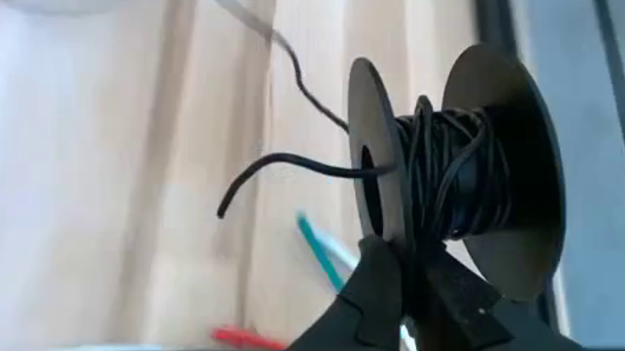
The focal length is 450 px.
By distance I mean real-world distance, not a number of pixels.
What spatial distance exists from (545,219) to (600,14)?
1888mm

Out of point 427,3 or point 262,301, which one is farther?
point 427,3

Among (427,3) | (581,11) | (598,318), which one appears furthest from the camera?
(581,11)

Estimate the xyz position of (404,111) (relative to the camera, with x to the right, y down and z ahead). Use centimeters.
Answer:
(5.7, -4.0, 27.2)

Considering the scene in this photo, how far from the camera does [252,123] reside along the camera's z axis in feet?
0.816

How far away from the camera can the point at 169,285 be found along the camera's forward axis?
8.34 inches

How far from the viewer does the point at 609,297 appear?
117.5cm

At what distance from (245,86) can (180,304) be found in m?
0.120

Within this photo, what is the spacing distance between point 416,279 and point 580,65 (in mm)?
1687

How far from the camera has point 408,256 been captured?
9.0cm

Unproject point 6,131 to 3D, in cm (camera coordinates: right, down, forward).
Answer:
(-14.1, -2.0, 22.2)

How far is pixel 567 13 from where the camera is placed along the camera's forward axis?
5.020ft

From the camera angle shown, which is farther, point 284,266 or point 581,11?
point 581,11

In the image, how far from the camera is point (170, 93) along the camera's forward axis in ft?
0.804

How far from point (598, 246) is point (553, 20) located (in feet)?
2.647

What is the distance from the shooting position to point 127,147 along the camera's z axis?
23.1cm

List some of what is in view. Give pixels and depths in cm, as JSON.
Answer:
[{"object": "small black spool", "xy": [456, 167], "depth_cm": 10.5}]

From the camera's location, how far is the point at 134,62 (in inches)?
9.71
